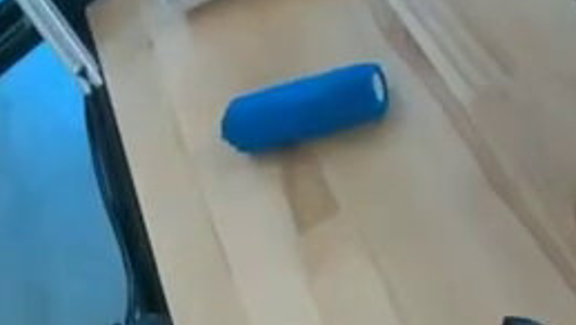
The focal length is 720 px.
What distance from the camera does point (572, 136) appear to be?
1.296ft

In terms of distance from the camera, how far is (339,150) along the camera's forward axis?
46.8cm

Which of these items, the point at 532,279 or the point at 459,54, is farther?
the point at 459,54

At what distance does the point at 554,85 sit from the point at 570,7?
0.176 ft

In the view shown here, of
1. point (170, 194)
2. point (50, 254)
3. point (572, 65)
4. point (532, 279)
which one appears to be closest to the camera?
point (532, 279)

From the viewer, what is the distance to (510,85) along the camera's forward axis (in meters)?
0.43

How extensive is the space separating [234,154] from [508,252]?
20.8 cm

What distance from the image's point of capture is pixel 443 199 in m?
0.41

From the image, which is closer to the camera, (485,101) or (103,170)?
(485,101)

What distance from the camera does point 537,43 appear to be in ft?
1.42

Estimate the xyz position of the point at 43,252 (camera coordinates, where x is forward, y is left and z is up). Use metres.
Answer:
(1.872, 0.647, -0.239)

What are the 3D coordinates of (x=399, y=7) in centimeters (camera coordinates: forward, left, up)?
(49.9, -7.5, 10.4)

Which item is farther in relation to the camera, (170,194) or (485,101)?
(170,194)

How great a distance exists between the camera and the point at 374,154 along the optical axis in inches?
17.80

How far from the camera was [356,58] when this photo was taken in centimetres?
49.6

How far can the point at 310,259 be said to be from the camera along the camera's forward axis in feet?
1.44

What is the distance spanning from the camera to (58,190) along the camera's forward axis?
195.9cm

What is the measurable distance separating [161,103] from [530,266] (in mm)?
322

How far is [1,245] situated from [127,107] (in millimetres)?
1562

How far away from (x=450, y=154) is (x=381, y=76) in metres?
0.07

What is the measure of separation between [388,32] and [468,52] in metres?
0.06

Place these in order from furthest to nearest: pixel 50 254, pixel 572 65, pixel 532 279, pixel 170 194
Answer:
pixel 50 254 → pixel 170 194 → pixel 572 65 → pixel 532 279

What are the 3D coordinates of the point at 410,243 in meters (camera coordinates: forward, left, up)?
(0.411, -0.070, -0.047)
